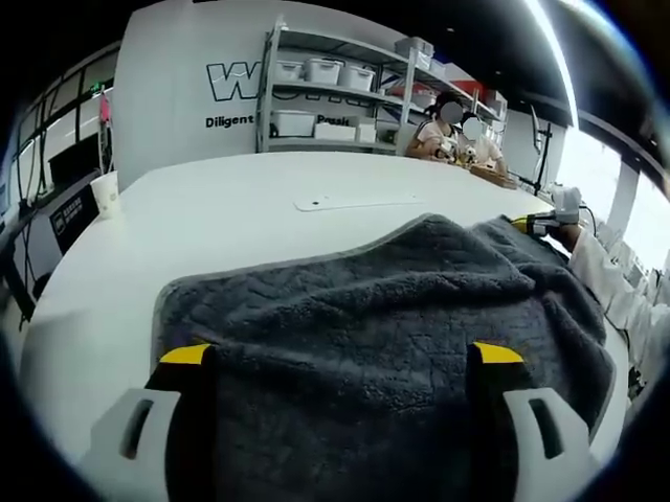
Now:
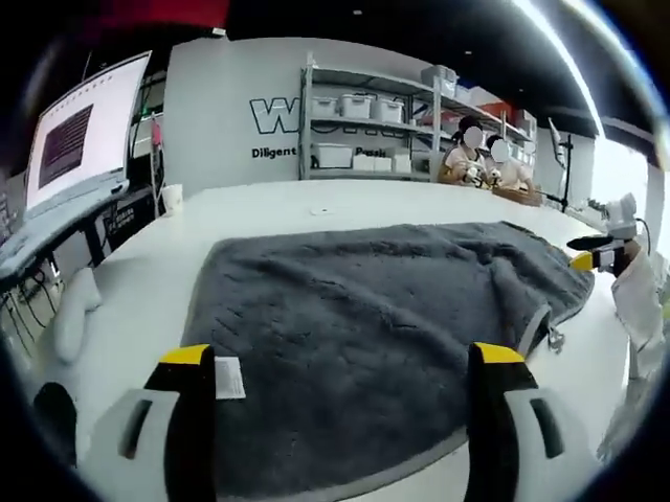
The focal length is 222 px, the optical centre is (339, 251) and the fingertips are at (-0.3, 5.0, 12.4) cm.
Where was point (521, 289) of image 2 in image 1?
[579, 332]
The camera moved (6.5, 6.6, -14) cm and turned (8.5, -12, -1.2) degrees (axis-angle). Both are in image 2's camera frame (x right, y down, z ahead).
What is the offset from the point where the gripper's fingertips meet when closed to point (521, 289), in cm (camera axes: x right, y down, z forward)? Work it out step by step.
In image 1: (579, 332)
Lens distortion: too large to triangulate
Depth by eye ≈ 17.6 cm
Right of the camera ≈ 19.7 cm
Down from the camera ≈ 4.1 cm
From the fingertips = (right, down, depth) − fingertips = (19.7, 4.1, 17.6) − (-0.3, 5.0, 12.4) = (20.0, -0.9, 5.2) cm
Would closing now pinch that exact spot? no
